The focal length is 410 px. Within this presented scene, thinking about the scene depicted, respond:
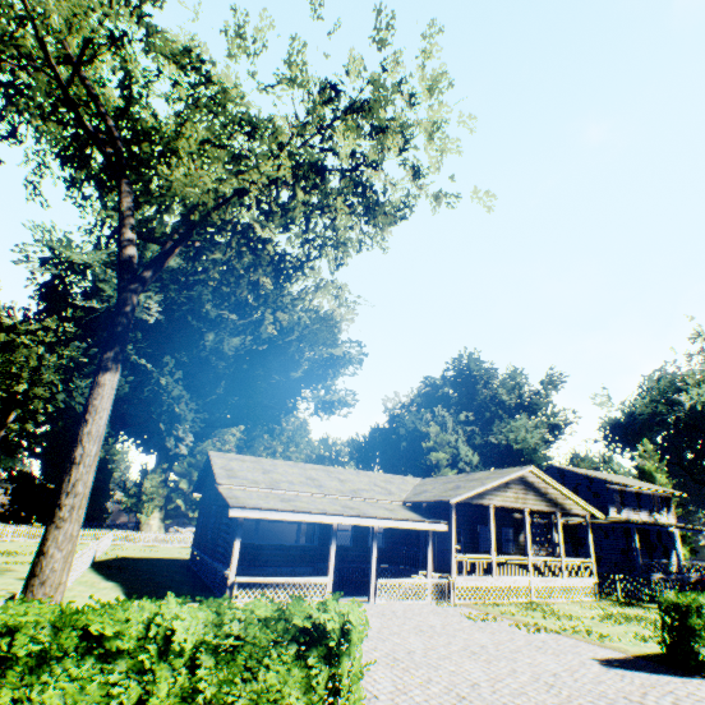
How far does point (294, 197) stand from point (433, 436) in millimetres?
43159

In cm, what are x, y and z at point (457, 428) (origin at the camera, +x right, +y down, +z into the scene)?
(1440, 1043, 5461)

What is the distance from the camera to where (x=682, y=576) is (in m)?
29.0

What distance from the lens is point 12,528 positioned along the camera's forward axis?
35.4 m

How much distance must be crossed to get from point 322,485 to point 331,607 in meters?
15.7

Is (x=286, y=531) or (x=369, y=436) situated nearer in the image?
(x=286, y=531)

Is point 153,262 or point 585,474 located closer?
point 153,262

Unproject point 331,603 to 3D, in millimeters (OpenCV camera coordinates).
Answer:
(-349, 4286, 6803)

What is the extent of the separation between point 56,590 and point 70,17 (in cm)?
1372

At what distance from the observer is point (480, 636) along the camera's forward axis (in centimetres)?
1247

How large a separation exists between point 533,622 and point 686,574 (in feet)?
92.1

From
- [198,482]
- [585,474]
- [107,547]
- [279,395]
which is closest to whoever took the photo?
[198,482]

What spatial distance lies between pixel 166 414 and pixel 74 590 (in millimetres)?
24664

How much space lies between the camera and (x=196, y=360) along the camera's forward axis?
5263 centimetres

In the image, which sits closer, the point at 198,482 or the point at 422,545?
the point at 422,545

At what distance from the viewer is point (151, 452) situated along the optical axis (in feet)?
187

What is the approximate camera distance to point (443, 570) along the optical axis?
884 inches

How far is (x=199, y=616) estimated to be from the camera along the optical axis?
5.71 m

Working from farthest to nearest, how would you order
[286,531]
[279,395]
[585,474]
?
1. [279,395]
2. [585,474]
3. [286,531]

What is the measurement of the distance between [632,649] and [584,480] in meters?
29.5

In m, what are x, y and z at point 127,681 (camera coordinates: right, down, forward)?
(-2.85, 4.19, 5.13)

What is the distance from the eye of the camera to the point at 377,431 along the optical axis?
198ft

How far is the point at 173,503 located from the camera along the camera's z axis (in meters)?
71.3
